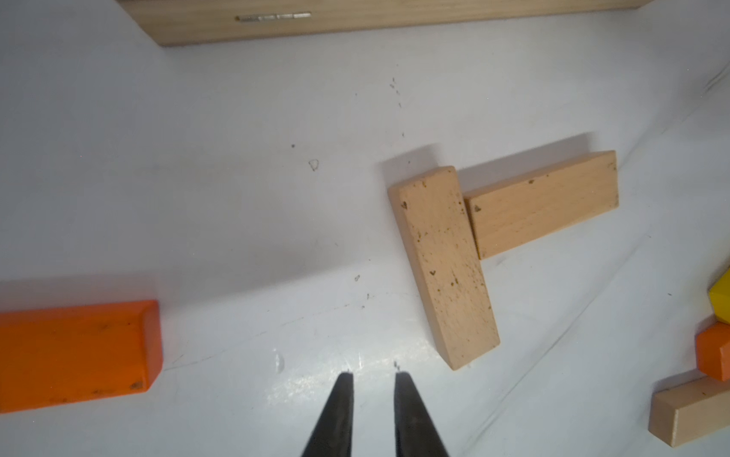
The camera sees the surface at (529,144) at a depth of 6 in.
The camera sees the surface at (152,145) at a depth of 4 in.
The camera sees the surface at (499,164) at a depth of 6 in.
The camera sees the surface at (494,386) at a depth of 6 in.
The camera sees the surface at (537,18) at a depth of 5 in.
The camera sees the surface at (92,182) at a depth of 4 in.
